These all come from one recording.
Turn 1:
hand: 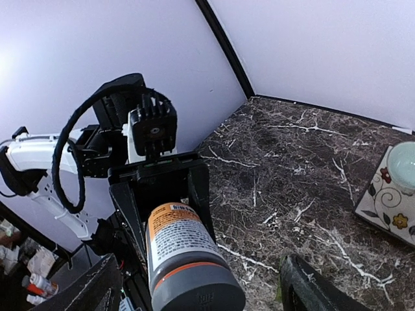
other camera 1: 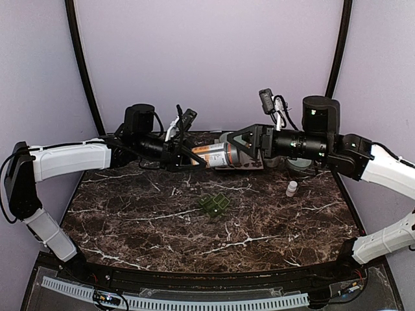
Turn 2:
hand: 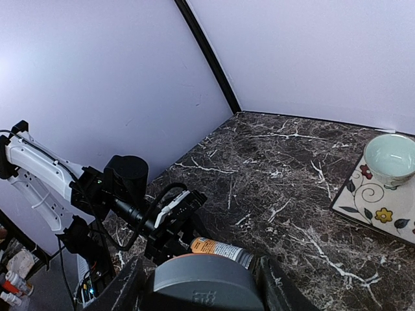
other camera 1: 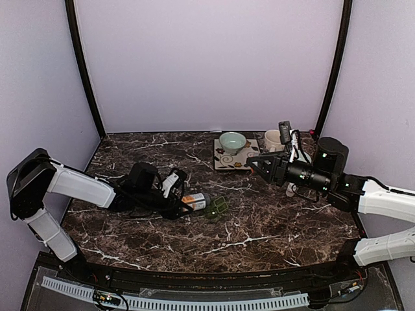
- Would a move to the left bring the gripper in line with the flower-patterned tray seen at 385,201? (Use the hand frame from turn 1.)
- no
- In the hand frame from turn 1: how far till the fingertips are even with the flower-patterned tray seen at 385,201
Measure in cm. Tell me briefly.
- Around 20.0 cm to go.
